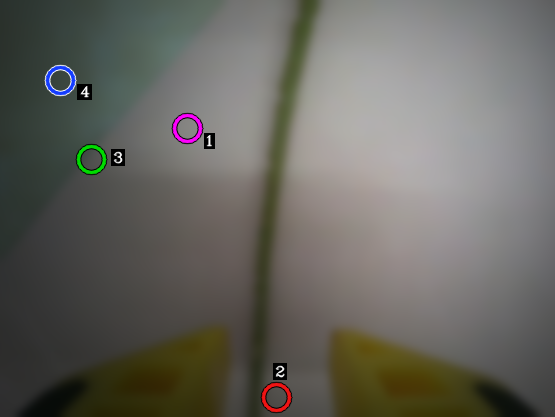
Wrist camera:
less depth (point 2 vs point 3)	Point 3
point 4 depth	3.7 inches
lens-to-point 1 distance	3.9 inches
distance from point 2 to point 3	4.0 inches
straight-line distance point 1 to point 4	1.3 inches
